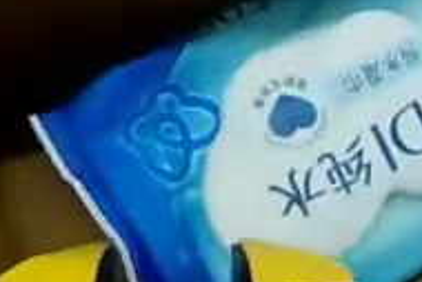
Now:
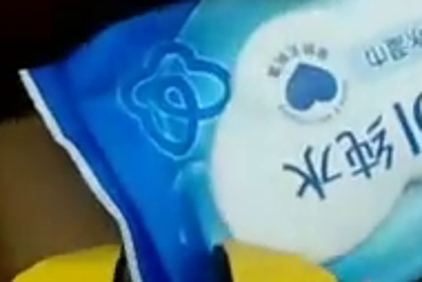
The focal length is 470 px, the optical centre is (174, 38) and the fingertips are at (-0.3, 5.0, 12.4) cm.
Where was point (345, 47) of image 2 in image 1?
[323, 77]
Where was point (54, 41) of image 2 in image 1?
[58, 85]
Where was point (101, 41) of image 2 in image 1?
[101, 85]
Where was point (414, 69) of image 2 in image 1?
[390, 92]
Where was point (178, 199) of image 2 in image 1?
[176, 223]
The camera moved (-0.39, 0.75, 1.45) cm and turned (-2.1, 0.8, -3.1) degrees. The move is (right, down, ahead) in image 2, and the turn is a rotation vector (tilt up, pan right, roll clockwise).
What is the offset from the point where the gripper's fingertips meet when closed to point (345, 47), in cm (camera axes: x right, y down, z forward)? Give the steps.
Match in image 1: (323, 77)
Lens distortion: small
Corrected for the turn = (323, 77) rotated by (2.1, -0.8, 3.1) degrees = (314, 67)
Disparity in x = 314 − 345 = -31 px
Pixels from centre = 314 − 174 = 140 px
Depth = (focal length × move right − pixels from centre × move ahead) / disparity = (470 × (-0.39) − 140 × 1.45) / (-31) = (-183.3 − 203) / (-31) = -386.3 / (-31) = 12.5 cm
Right of the camera ≈ 4.8 cm
Down from the camera ≈ 0.3 cm
Offset = (right, down, depth) − fingertips = (4.8, 0.3, 12.5) − (-0.3, 5.0, 12.4) = (5.1, -4.7, 0.1) cm
Between the fingers? no
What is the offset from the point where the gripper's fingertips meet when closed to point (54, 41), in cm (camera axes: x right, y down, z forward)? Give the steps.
Match in image 1: (58, 85)
Lens distortion: too large to triangulate
Depth by eye ≈ 14.5 cm
Right of the camera = (x − centre x) × depth / focal length = (54 − 174) × 14.5 / 470 = -3.7 cm
Down from the camera = (y − centre y) × depth / focal length = (41 − 38) × 14.5 / 470 = 0.1 cm
Offset = (right, down, depth) − fingertips = (-3.7, 0.1, 14.5) − (-0.3, 5.0, 12.4) = (-3.4, -4.9, 2.1) cm
Between the fingers? no
